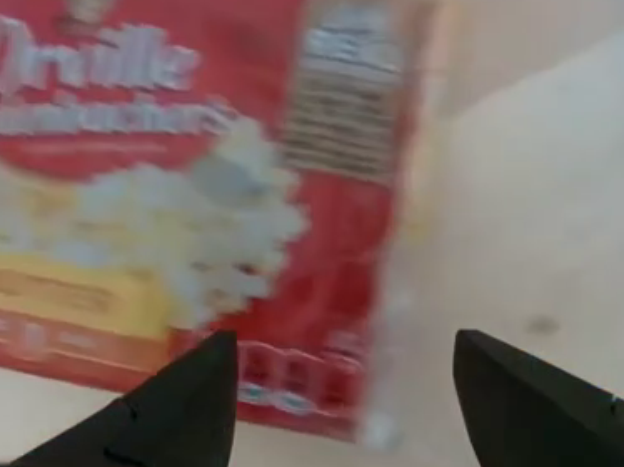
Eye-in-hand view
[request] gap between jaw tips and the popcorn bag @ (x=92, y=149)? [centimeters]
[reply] 6.9 cm
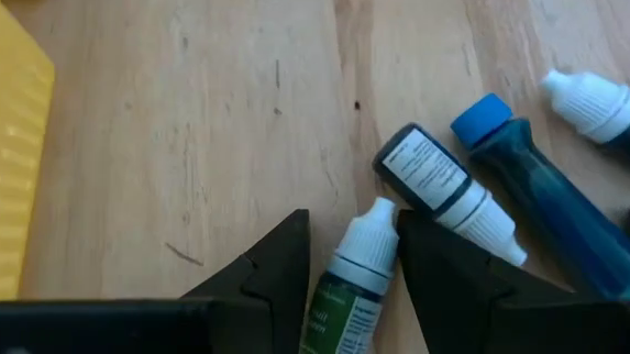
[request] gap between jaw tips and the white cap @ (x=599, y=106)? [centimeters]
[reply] 7.5 cm
